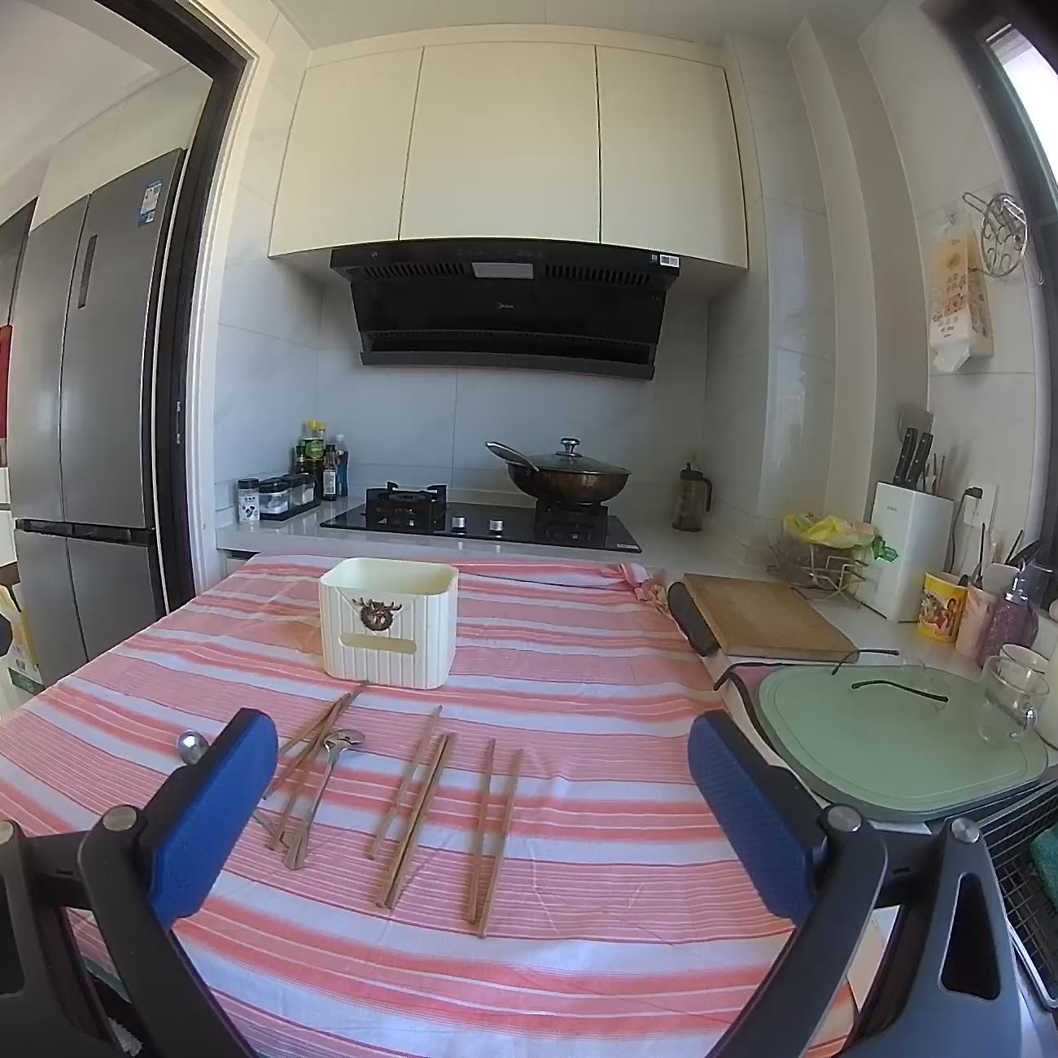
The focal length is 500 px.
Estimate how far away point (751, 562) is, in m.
1.029
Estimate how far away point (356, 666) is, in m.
0.596
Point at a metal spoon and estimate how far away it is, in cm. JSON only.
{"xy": [342, 740], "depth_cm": 47.5}
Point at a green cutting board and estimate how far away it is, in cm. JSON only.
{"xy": [853, 751], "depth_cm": 34.2}
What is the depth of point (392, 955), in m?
0.244
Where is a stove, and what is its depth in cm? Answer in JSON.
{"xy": [418, 512], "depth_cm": 127.5}
